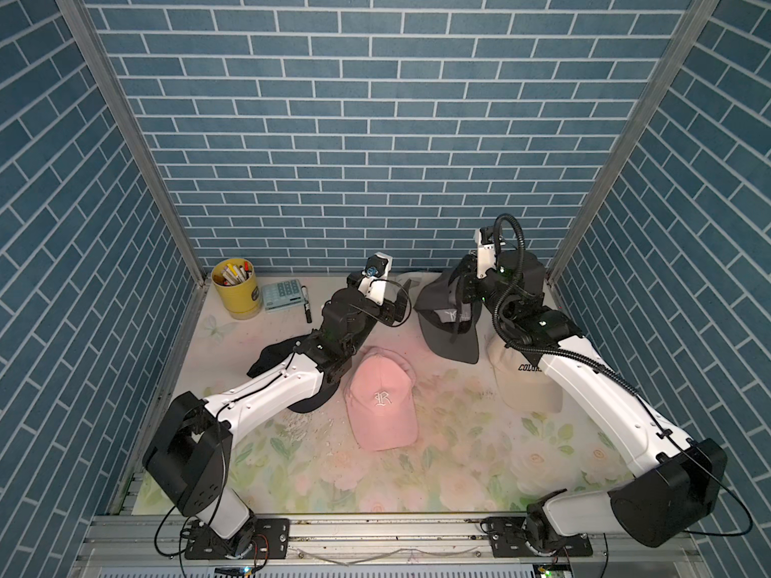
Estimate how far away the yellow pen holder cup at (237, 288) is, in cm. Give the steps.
Endpoints: (237, 258), (237, 318)
Physical span ≈ 17.8 cm
Span in the image = 318 - 258 = 60 px
Focal length ≈ 370 px
Distance from the camera = focal length × physical span / span in the image = 370 × 17.8 / 60 = 109.8 cm
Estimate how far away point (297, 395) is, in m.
0.561
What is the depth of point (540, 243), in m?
1.180
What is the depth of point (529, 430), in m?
0.906
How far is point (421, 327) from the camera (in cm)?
95.0
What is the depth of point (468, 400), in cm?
95.4
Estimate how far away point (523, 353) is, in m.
0.554
